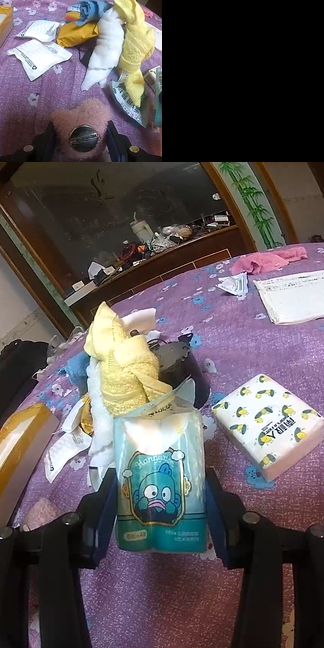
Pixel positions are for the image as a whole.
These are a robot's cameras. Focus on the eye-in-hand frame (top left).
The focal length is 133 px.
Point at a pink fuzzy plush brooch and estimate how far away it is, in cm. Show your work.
Location: (83, 112)
Edge pixels: (58, 139), (107, 122)
Size in pixels = sqrt((107 - 58)^2 + (139 - 122)^2) = 52 px
Physical size: about 4.4 cm
Distance = focal length * physical size / size in pixels = 133 * 4.4 / 52 = 11.3 cm
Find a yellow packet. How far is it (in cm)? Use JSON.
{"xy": [76, 34], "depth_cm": 19.3}
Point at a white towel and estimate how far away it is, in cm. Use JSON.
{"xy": [106, 49], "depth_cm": 17.7}
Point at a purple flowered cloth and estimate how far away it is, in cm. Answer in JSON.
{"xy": [13, 103], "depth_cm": 14.3}
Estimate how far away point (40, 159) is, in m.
0.069
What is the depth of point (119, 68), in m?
0.200
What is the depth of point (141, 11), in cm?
16.2
